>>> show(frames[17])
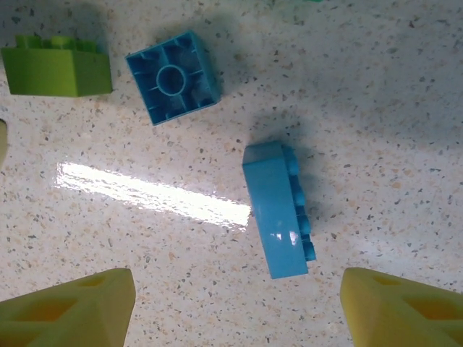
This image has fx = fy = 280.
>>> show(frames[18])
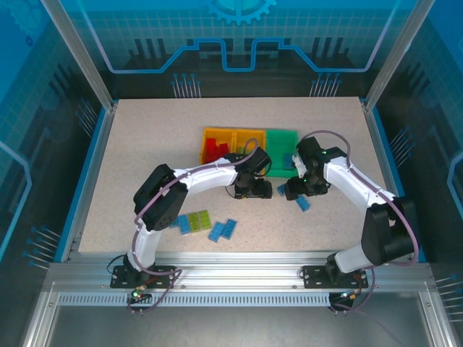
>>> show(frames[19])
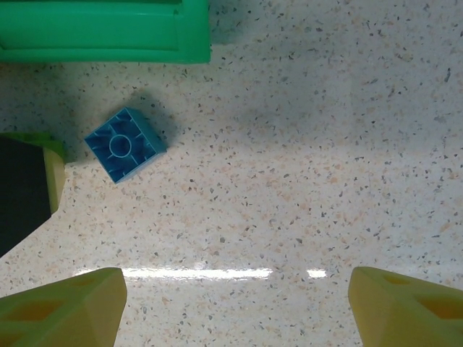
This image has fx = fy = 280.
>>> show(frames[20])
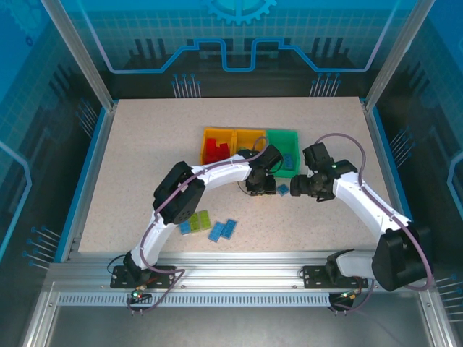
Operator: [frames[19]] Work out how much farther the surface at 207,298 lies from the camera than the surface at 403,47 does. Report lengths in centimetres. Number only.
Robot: 3.0
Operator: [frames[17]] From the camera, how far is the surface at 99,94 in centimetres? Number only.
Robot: 13.9
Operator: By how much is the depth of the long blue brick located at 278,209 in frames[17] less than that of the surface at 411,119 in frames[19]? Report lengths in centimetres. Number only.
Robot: 4.0
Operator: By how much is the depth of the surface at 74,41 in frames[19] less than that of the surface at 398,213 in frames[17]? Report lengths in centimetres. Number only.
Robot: 2.1
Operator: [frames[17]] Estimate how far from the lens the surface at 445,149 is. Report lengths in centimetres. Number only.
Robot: 14.6
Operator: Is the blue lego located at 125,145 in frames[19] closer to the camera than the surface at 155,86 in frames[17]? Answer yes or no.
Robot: No
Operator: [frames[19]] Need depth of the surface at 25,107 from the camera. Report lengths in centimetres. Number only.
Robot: 18.3
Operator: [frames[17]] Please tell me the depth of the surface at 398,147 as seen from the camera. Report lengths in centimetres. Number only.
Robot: 14.8
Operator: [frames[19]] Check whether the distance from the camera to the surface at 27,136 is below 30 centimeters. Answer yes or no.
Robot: Yes
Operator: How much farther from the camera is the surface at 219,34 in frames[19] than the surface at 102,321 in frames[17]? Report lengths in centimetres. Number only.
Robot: 9.7
